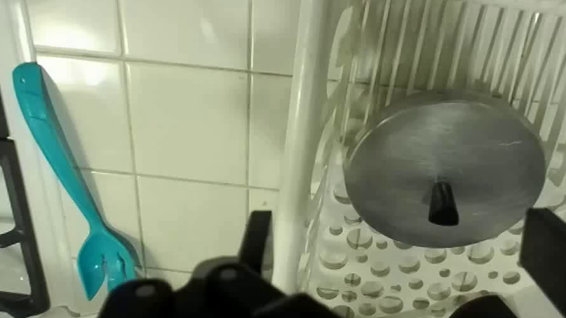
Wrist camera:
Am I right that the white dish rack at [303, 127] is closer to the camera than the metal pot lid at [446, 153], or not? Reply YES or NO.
YES
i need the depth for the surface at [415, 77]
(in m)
Depth: 0.383 m.
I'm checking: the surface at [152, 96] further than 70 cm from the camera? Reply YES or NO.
NO
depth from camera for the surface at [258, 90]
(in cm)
41.4 cm from the camera.
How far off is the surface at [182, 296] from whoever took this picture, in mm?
Around 113 mm.
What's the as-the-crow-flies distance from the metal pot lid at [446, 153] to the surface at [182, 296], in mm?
Somewhere around 284 mm.
